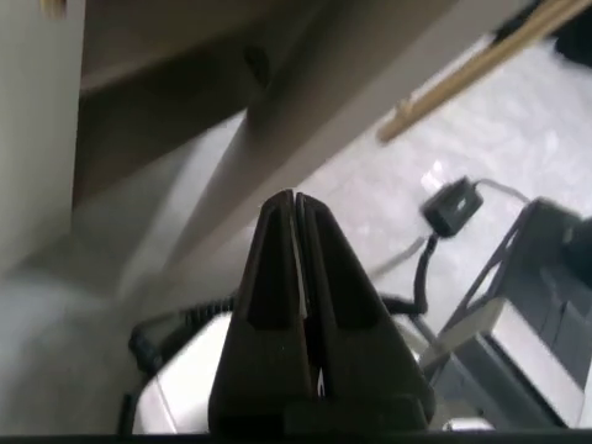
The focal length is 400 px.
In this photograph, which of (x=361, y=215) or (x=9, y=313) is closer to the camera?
(x=9, y=313)

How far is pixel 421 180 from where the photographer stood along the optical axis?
3.725 ft

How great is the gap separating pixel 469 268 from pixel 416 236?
0.229 metres

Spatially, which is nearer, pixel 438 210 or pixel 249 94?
pixel 249 94

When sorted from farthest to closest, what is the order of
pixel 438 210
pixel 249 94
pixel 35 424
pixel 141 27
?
1. pixel 438 210
2. pixel 249 94
3. pixel 35 424
4. pixel 141 27

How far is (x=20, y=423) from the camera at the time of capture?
51.7 cm

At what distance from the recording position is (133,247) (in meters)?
0.663

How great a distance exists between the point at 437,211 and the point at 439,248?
103 mm

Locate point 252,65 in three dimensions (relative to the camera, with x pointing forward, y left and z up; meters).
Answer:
(0.741, 0.082, 0.288)

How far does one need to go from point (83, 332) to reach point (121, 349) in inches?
2.58

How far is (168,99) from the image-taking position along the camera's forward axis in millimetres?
663

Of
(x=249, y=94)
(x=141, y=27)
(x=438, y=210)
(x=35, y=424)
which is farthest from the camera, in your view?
(x=438, y=210)

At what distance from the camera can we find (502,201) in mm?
1358

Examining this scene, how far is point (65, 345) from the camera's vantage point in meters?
0.571

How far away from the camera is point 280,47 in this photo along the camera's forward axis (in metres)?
0.667

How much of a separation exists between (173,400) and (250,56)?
57.7cm

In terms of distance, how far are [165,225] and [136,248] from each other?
69 millimetres

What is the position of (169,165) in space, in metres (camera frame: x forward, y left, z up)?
(0.740, 0.238, 0.105)

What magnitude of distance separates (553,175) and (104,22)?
5.523 ft

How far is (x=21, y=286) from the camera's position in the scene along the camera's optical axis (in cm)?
55.4

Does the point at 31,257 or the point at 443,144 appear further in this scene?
the point at 443,144

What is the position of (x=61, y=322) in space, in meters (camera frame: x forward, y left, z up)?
(0.574, 0.353, -0.151)

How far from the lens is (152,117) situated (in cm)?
64.0
